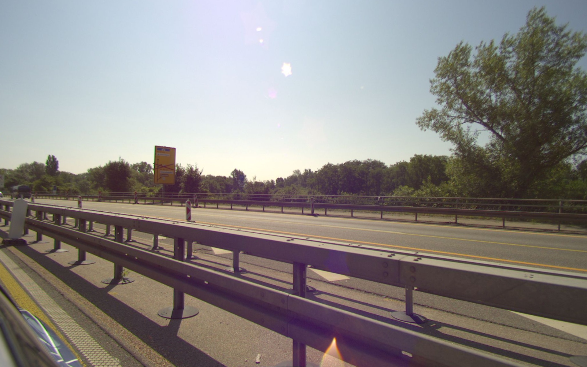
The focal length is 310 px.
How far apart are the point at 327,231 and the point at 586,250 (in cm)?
827

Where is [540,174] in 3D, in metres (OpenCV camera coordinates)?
(15.15, -0.46, 18.37)

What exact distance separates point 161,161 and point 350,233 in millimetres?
36326

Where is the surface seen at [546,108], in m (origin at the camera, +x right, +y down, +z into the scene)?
(13.97, -3.91, 16.58)

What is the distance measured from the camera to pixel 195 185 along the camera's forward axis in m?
40.6

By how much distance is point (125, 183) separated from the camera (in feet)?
169

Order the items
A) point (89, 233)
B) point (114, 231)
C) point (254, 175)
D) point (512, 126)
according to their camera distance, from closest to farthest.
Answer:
1. point (89, 233)
2. point (114, 231)
3. point (512, 126)
4. point (254, 175)

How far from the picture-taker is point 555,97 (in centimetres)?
1744

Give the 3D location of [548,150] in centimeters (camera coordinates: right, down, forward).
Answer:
(1564, -188, 1842)

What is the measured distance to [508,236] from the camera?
38.2ft

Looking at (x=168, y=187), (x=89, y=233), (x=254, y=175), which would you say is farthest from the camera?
(x=168, y=187)

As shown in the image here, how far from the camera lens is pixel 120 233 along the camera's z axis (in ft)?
41.5

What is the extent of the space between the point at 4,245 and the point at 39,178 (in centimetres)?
8886

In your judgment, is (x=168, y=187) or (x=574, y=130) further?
(x=168, y=187)

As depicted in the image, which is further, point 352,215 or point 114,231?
point 352,215

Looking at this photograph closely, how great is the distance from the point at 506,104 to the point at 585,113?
16.4ft

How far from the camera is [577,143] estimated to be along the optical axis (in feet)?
60.0

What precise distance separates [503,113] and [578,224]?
7670 mm

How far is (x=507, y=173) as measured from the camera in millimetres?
19115

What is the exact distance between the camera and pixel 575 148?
699 inches

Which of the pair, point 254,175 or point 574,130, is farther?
point 254,175

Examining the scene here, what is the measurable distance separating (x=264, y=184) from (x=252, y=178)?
1543mm

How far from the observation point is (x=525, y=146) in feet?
57.9
